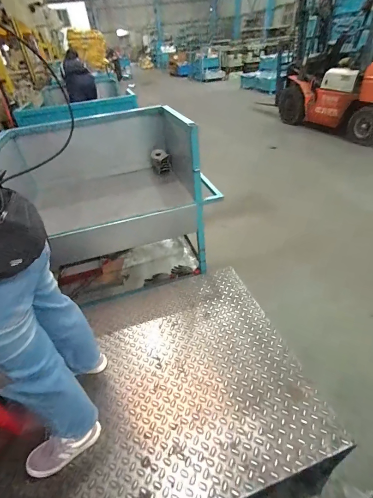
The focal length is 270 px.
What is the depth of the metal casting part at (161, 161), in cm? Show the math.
Endpoints: (160, 149), (160, 174)
Physical size ≈ 17.8 cm
Size in pixels = 174 - 149 = 25 px
Distance from the camera = focal length × physical size / size in pixels = 270 × 17.8 / 25 = 192.2 cm
